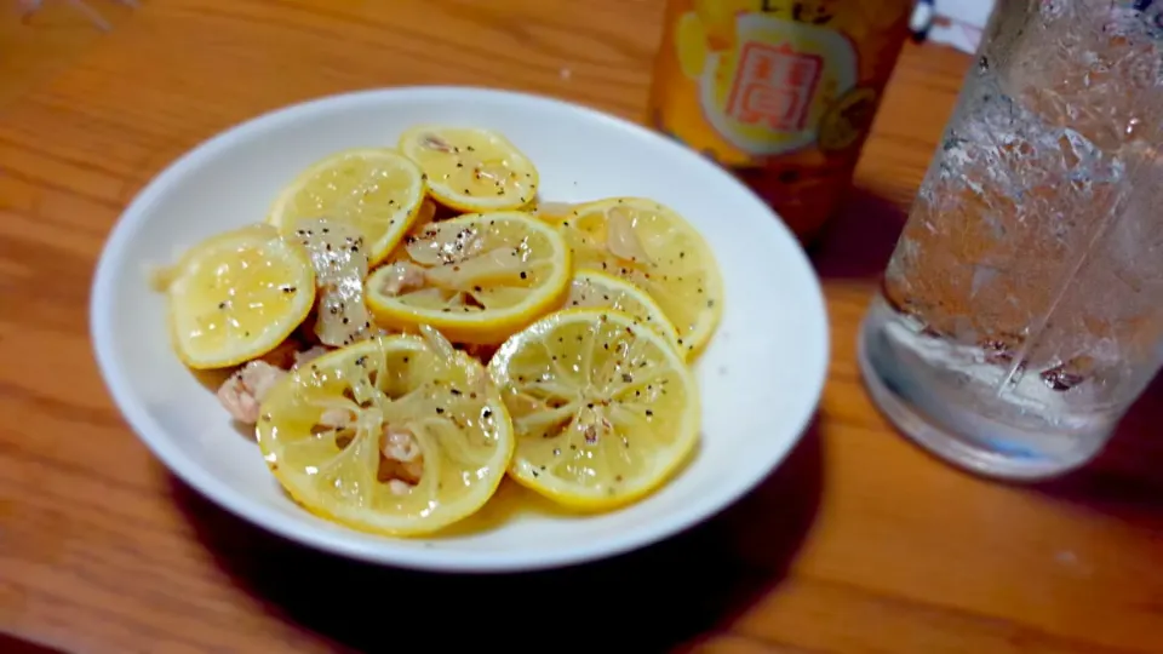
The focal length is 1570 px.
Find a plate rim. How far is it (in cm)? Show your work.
Position in the image: (385, 551)
Opposite edges: (89, 309), (809, 418)
Size in pixels = √((809 − 89)² + (418 − 309)²) = 728 px
Physical size ≈ 16.2 cm
Depth = focal length × physical size ÷ size in pixels = 1570 × 16.2 ÷ 728 = 34.9 cm
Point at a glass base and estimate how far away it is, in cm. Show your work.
Position in the image: (964, 413)
Opposite edges: (858, 355), (1073, 469)
Size in pixels = √((1073 − 858)² + (469 − 355)²) = 243 px
Physical size ≈ 6.3 cm
Depth = focal length × physical size ÷ size in pixels = 1570 × 6.3 ÷ 243 = 40.7 cm
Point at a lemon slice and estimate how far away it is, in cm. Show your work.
Position in the image: (387, 435)
Opposite edges: (256, 430), (513, 440)
Size in pixels = √((513 − 256)² + (440 − 430)²) = 257 px
Physical size ≈ 6.0 cm
Depth = focal length × physical size ÷ size in pixels = 1570 × 6.0 ÷ 257 = 36.7 cm
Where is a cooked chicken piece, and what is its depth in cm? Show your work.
Position in the image: (248, 390)
Opposite edges: (229, 412), (269, 363)
Size in pixels = √((269 − 229)² + (412 − 363)²) = 63 px
Physical size ≈ 1.5 cm
Depth = focal length × physical size ÷ size in pixels = 1570 × 1.5 ÷ 63 = 37.4 cm
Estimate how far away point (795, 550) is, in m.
0.380
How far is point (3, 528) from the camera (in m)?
0.363
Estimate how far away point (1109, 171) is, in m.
0.365
